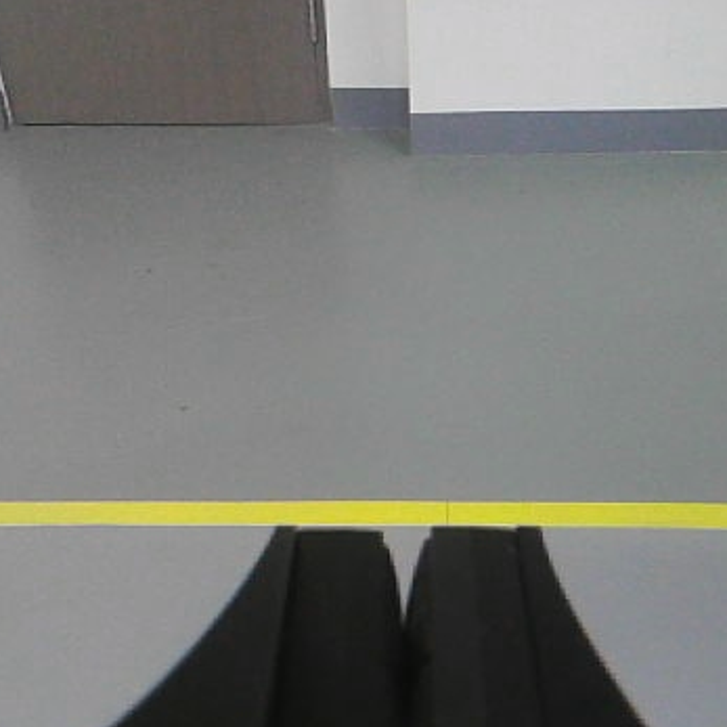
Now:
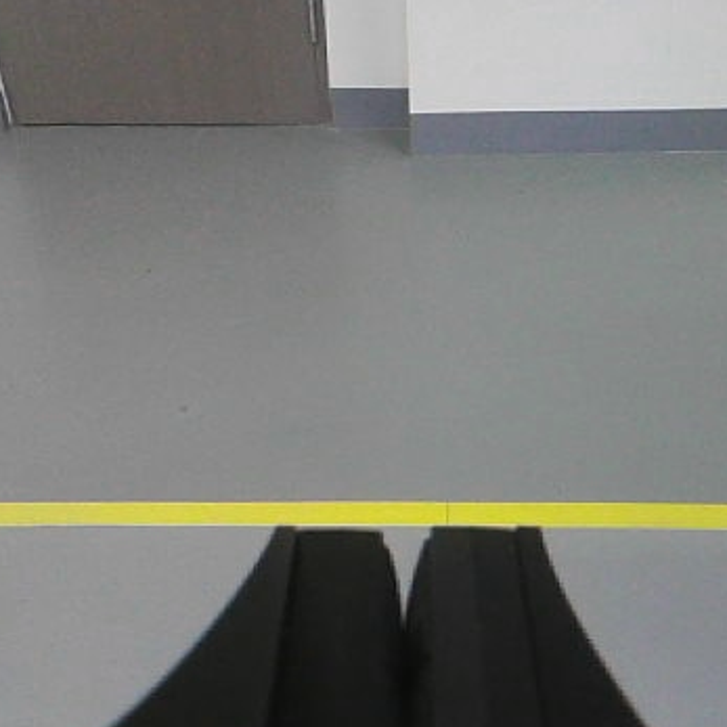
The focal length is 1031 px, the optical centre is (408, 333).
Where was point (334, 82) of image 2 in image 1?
[334, 82]
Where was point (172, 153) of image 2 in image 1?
[173, 153]
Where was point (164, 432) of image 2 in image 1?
[164, 432]
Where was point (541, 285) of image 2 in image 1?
[541, 285]
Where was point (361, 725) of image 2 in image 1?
on the gripper
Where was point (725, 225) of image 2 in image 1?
[726, 224]
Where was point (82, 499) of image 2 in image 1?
[83, 499]
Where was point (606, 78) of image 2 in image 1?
[606, 78]
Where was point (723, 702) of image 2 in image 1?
[723, 702]
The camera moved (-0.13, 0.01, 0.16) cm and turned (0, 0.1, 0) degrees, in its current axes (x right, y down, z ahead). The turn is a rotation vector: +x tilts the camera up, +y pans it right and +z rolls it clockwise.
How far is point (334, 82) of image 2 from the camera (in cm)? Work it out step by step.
Same point in image 1: (334, 82)
Lens distortion: small
With the camera's turn undone = (334, 82) rotated by (0, -0.1, 0) degrees = (332, 82)
Shift in x = 332 − 334 = -2 px, too small to triangulate
Depth ≈ 287.4 cm
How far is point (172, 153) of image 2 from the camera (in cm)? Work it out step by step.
Same point in image 1: (173, 153)
Lens distortion: small
With the camera's turn undone = (173, 153) rotated by (0, -0.1, 0) degrees = (171, 153)
Shift in x = 171 − 172 = -1 px, too small to triangulate
Depth ≈ 278.2 cm
